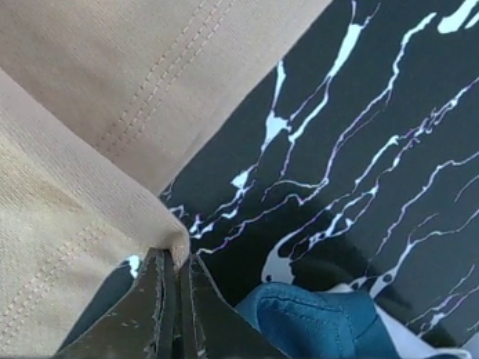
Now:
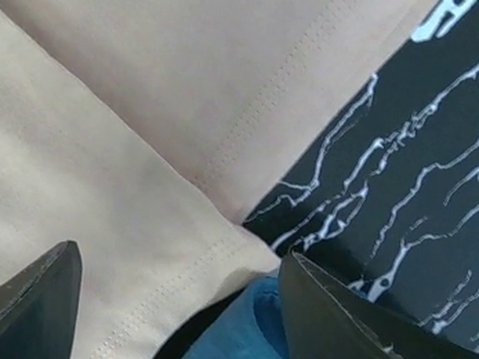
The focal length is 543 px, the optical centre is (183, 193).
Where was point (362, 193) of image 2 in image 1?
[372, 191]
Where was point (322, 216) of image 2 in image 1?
[330, 214]
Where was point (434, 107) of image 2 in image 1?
[454, 102]
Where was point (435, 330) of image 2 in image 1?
[433, 322]
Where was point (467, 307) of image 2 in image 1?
[466, 299]
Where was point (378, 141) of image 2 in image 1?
[394, 138]
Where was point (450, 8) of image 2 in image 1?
out of view
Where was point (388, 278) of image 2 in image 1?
[391, 274]
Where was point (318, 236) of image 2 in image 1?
[323, 235]
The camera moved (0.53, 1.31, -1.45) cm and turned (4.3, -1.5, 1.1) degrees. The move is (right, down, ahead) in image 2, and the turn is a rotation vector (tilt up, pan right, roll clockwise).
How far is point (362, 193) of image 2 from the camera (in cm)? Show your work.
In image 1: (372, 191)
Lens distortion: small
With the camera's turn undone = (372, 191) rotated by (-4.3, 1.5, -1.1) degrees = (389, 228)
Disparity in y = 228 - 193 = 35 px
Pixels from centre = 228 - 193 = 35 px
Depth = (focal length · move down - pixels from centre · move ahead) / disparity = (543 · 1.31 - 35 · (-1.45)) / 35 = (711.33 - (-50.75)) / 35 = 762.08 / 35 = 21.8 cm
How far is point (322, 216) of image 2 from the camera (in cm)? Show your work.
In image 1: (330, 214)
Lens distortion: small
With the camera's turn undone = (330, 214) rotated by (-4.3, 1.5, -1.1) degrees = (347, 252)
Disparity in y = 252 - 216 = 36 px
Pixels from centre = 252 - 193 = 59 px
Depth = (focal length · move down - pixels from centre · move ahead) / disparity = (543 · 1.31 - 59 · (-1.45)) / 36 = (711.33 - (-85.55)) / 36 = 796.88 / 36 = 22.1 cm
